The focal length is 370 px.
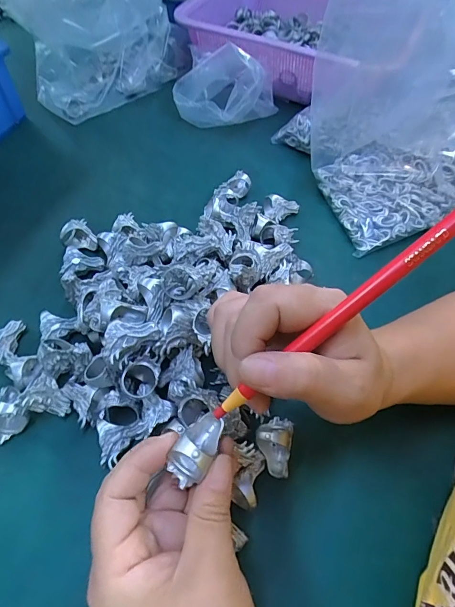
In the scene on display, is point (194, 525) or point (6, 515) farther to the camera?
point (6, 515)

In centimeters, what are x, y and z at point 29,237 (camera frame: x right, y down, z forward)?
(-20.9, -6.9, 38.7)

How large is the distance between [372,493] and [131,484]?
0.577 ft

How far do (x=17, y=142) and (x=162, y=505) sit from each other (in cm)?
48.0

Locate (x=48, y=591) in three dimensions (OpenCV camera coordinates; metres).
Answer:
(-0.111, 0.179, 0.228)

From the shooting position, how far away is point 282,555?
0.785 feet

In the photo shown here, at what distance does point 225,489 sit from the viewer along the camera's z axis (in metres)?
0.18

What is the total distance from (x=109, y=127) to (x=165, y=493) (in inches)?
17.85

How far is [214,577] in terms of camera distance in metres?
0.16

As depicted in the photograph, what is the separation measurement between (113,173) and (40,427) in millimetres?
297

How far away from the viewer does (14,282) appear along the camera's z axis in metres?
0.36

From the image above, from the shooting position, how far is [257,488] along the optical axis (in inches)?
10.13

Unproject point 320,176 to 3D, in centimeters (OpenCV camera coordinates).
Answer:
(10.5, -14.4, 41.6)

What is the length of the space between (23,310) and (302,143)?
36.0cm

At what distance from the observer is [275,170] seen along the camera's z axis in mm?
449

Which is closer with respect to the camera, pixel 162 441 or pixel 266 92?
pixel 162 441

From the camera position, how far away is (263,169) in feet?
1.48

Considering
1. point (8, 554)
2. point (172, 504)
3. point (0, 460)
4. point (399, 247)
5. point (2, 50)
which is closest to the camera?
point (172, 504)

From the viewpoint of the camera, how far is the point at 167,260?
1.133 ft

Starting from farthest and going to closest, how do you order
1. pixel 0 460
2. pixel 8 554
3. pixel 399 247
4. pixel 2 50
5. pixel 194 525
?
pixel 2 50, pixel 399 247, pixel 0 460, pixel 8 554, pixel 194 525

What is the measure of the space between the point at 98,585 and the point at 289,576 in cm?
13.2

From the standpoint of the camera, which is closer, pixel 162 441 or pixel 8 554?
pixel 162 441

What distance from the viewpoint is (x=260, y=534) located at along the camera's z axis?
0.804ft
